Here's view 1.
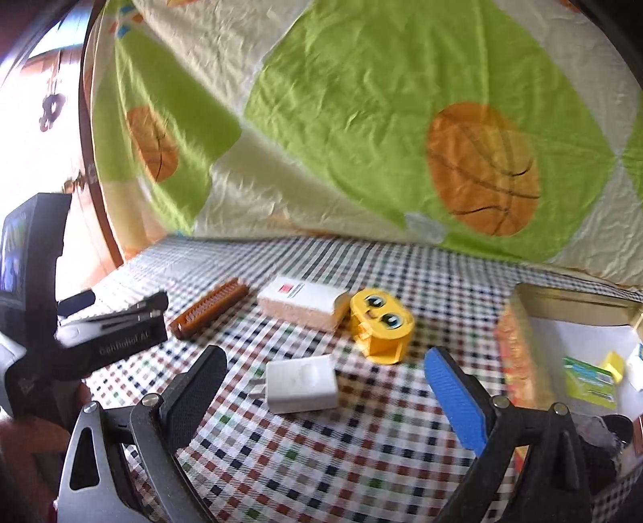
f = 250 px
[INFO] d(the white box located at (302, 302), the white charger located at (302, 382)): 7.9 cm
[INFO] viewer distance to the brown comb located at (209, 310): 23.4 cm
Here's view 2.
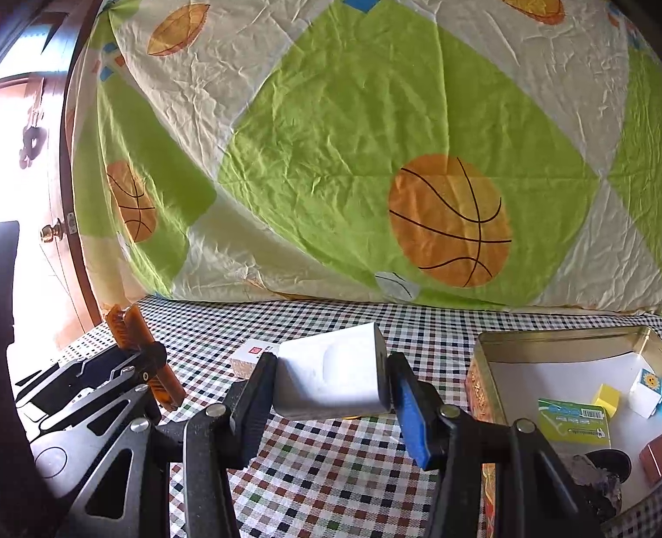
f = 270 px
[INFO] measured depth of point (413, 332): 30.7 cm
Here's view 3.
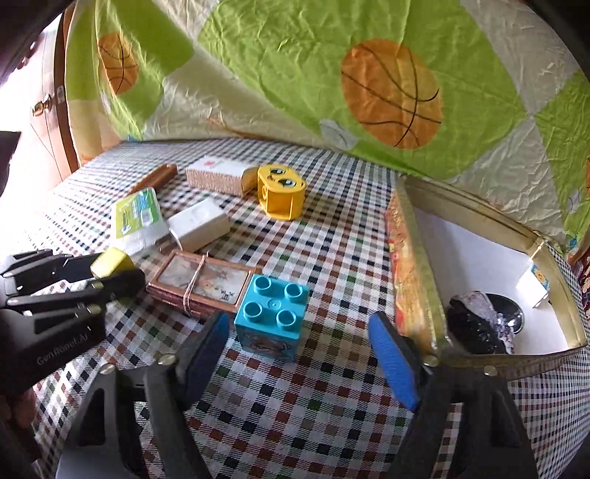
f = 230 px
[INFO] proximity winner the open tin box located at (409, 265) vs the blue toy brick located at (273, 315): the blue toy brick
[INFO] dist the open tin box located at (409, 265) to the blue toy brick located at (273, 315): 10.1 cm
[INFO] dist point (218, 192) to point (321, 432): 24.0 cm
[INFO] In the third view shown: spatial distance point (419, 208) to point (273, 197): 17.1 cm
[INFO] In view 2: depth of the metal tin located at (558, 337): 19.3 cm
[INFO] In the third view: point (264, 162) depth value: 30.5 cm
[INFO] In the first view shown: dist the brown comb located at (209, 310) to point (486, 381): 26.6 cm
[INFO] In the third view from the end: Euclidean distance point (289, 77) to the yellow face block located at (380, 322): 28.8 cm
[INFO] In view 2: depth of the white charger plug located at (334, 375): 9.9 cm
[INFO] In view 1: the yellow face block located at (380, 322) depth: 18.4 cm
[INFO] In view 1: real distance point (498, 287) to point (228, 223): 40.4 cm
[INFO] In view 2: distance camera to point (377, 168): 28.8 cm
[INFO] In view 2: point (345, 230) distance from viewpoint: 32.5 cm
